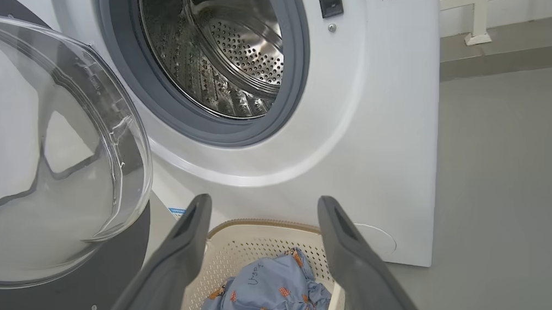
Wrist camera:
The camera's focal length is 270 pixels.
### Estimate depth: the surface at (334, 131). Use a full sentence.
From where the picture was taken, the surface at (334, 131) is about 0.362 meters away.

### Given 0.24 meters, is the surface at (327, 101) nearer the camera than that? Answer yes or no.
no

